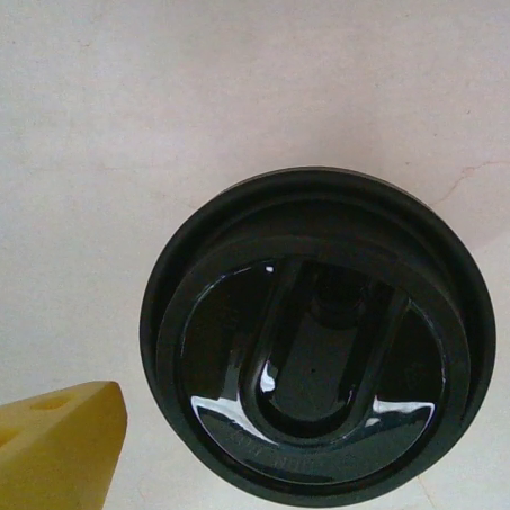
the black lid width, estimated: 8.3 cm
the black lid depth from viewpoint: 9.4 cm
